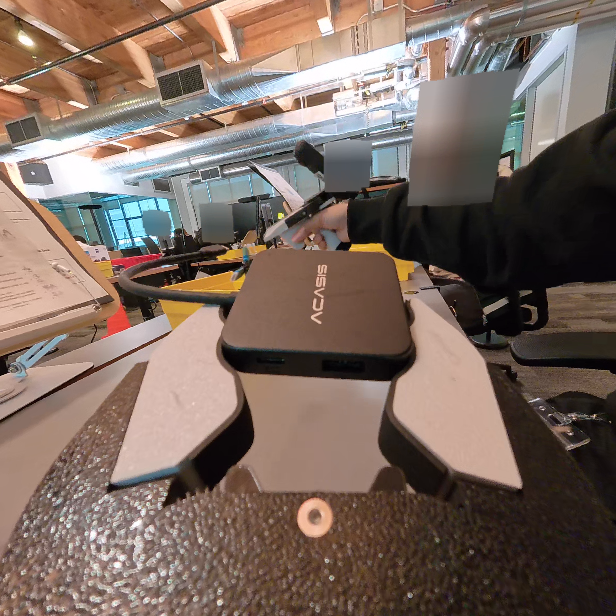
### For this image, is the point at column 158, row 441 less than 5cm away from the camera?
No

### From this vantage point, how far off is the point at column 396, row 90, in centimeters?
The depth is 458.1cm.

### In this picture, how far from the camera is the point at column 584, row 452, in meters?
Roughly 0.251m from the viewpoint.

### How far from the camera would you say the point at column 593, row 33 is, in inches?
Roughly 109.0in from the viewpoint.

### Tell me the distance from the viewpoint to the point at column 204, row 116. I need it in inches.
Depth: 194.6in.

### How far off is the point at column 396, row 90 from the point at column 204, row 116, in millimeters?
The distance is about 3106mm.

